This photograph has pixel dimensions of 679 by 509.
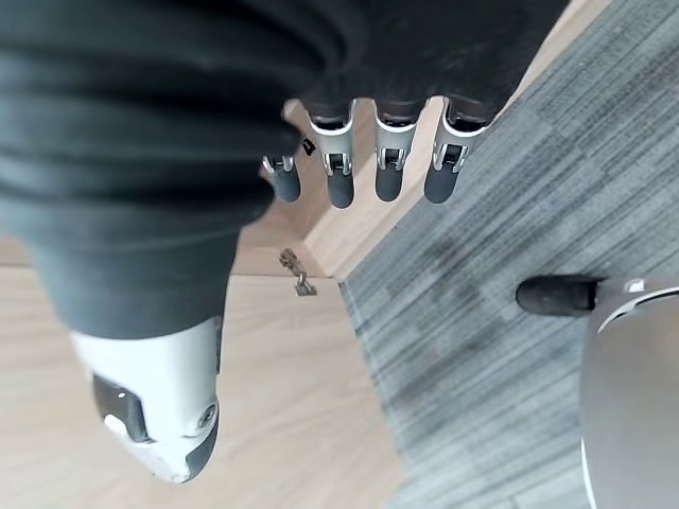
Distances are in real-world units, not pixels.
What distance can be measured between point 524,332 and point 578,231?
0.179m

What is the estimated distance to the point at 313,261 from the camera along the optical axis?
0.700 metres

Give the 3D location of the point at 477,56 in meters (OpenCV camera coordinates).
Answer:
(0.030, -0.042, 0.065)

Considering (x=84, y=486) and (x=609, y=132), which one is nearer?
(x=84, y=486)

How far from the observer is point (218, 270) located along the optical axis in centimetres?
6.2

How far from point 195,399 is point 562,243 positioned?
0.612m

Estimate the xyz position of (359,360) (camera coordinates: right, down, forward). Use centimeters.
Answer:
(6.9, 18.0, 66.2)

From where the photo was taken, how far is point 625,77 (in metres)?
0.479

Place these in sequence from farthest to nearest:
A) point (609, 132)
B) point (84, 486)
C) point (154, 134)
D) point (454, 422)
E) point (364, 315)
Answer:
point (364, 315) > point (454, 422) > point (609, 132) > point (84, 486) > point (154, 134)

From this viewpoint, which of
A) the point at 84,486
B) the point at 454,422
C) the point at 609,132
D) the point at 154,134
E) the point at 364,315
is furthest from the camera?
the point at 364,315

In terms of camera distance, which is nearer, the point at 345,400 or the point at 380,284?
the point at 345,400

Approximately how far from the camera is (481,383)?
0.589 m

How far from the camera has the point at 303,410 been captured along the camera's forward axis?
49.0 cm

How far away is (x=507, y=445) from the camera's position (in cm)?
56.5

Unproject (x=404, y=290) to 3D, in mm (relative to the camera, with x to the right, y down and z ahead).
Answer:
(162, 40, 670)

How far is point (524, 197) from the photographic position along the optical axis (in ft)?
1.819

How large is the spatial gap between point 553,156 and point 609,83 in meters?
0.123

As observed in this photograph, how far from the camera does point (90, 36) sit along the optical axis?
3.5 cm

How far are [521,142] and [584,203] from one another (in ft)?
0.458

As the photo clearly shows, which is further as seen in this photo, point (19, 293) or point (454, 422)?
point (454, 422)

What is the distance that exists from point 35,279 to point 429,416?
2.103 ft

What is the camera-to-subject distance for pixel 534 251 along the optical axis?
1.793 feet

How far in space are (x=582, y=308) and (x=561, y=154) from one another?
24.3 cm
